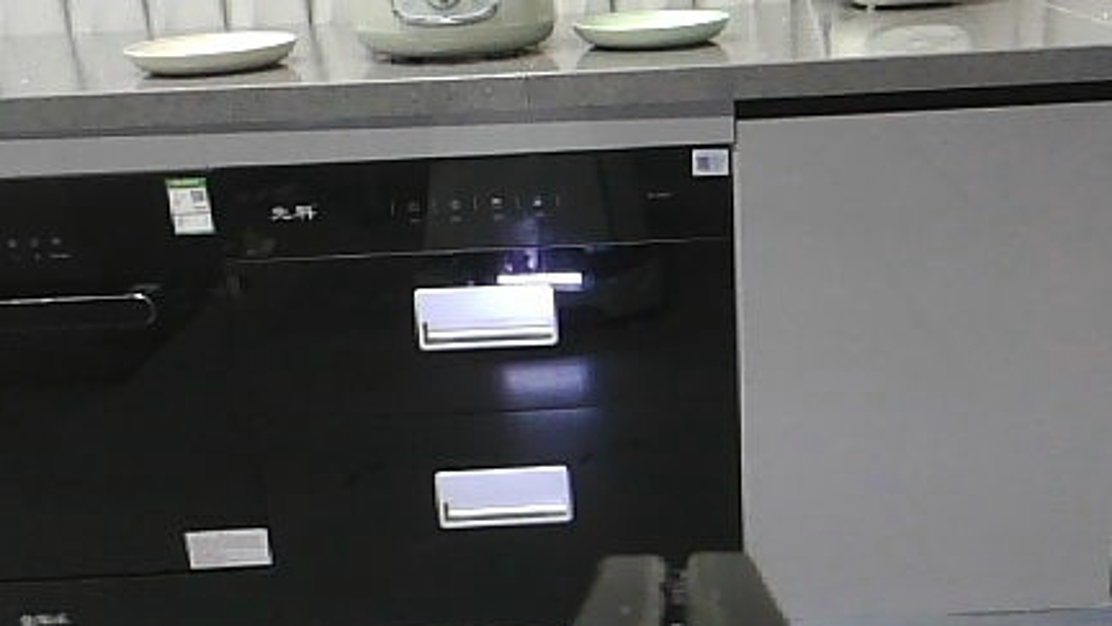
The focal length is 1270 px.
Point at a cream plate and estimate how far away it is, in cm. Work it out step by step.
Location: (212, 50)
Endpoints: (124, 52), (287, 52)
Apparent span = 287 - 124 = 163 px
Real span ≈ 18.2 cm
Depth = focal length * real span / apparent span = 1270 * 18.2 / 163 = 141.8 cm
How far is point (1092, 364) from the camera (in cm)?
153.1
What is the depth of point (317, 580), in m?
1.61
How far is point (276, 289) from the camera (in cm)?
147.9
